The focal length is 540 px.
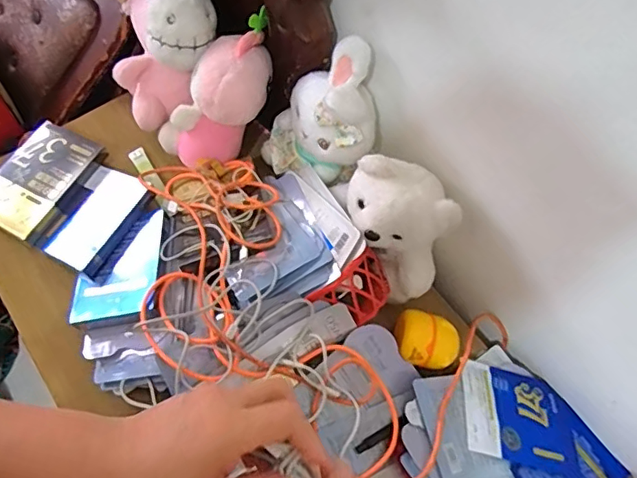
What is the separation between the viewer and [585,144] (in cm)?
49.8

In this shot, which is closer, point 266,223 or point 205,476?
point 205,476

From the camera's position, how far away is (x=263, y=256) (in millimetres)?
684

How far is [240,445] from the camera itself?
0.320m

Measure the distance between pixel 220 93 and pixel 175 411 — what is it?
17.87 inches

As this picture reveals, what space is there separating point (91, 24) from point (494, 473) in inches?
32.87

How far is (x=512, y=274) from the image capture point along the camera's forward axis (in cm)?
68.8

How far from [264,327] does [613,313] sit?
0.370m

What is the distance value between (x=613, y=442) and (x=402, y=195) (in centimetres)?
40.4

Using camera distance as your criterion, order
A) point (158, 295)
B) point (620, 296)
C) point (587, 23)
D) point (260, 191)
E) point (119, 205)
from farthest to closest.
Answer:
point (119, 205) > point (260, 191) > point (158, 295) > point (620, 296) > point (587, 23)

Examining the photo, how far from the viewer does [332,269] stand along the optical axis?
2.199ft

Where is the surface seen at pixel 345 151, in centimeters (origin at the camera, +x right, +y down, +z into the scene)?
(3.3, -11.2, 68.2)

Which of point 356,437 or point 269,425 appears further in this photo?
point 356,437

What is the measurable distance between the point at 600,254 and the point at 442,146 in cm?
19.6

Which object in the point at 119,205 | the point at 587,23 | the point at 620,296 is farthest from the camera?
the point at 119,205

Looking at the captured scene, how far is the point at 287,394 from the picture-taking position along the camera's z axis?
34.2cm

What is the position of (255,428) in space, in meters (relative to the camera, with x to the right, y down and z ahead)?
(-0.038, 0.109, 0.323)

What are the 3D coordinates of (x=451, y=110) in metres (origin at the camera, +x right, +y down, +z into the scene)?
(0.146, -0.144, 0.605)

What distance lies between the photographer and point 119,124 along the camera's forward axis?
838 mm

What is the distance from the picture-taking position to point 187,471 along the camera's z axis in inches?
12.40

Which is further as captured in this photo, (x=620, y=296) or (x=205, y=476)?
(x=620, y=296)

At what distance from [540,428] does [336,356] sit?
0.263 metres

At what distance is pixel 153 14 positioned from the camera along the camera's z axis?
2.249 feet
